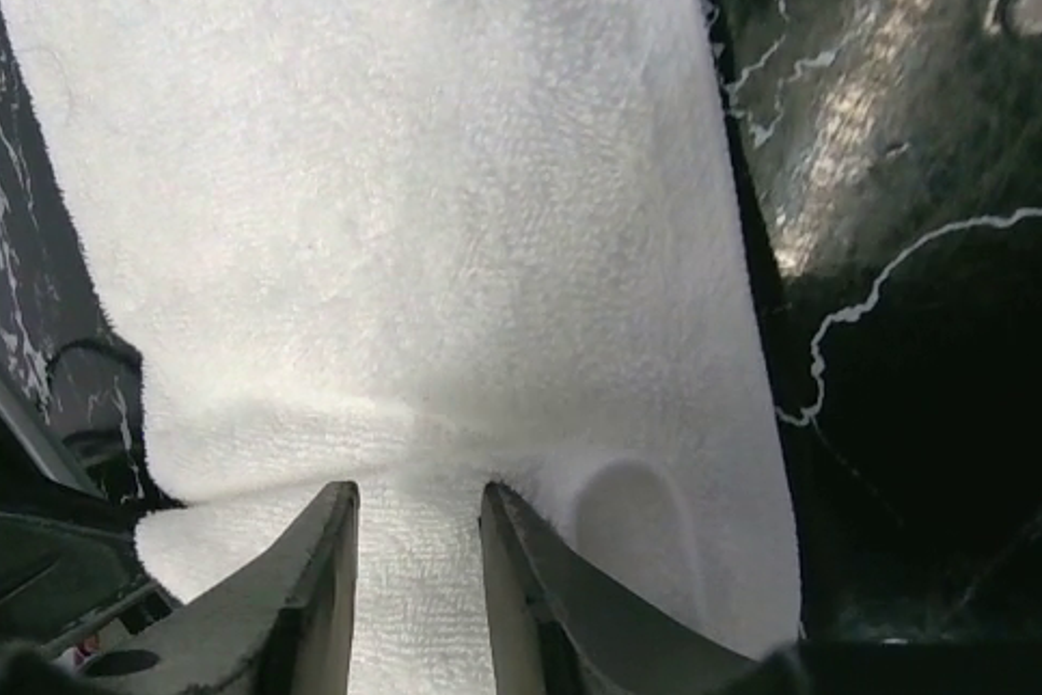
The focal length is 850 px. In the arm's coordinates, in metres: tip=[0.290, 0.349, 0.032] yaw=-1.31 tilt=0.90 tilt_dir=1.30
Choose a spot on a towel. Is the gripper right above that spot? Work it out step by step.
Towel: at (380, 119)
Going straight down, the gripper lands at: (455, 480)
Offset right in the picture: about -0.019 m
Offset up in the picture: about 0.062 m
Picture right, in the arm's axes = (cos(yaw), sin(yaw)) = (cos(-1.31), sin(-1.31)) = (0.258, -0.966)
Picture up, in the arm's axes = (-sin(yaw), cos(yaw)) = (0.966, 0.258)
Move = offset right * picture right + offset up * picture up = -0.019 * (0.258, -0.966) + 0.062 * (0.966, 0.258) = (0.055, 0.034) m
Goal = tip + move = (0.290, 0.349) + (0.055, 0.034) = (0.345, 0.383) m
Length of the move = sqrt(0.055^2 + 0.034^2) = 0.065 m
Lined up (within 0.02 m)? 0.065 >= 0.02, so no
